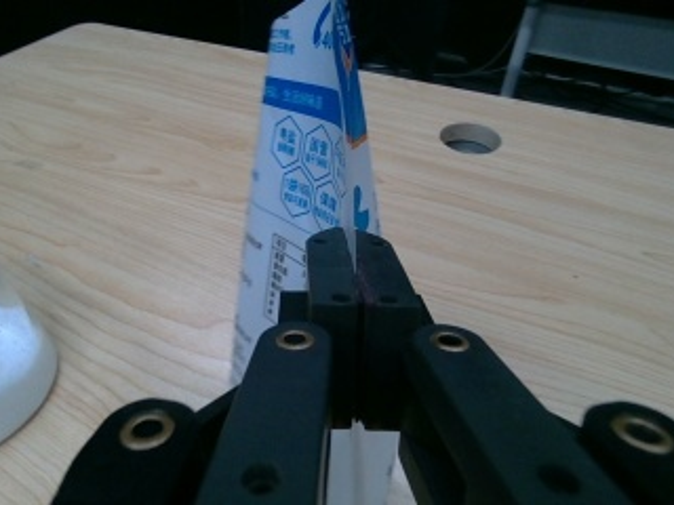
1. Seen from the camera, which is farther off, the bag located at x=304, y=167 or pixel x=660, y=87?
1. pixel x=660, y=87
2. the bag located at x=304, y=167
1
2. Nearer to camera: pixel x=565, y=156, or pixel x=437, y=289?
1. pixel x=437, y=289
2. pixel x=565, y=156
1
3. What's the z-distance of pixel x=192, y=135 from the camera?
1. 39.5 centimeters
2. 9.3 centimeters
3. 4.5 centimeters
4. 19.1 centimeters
1
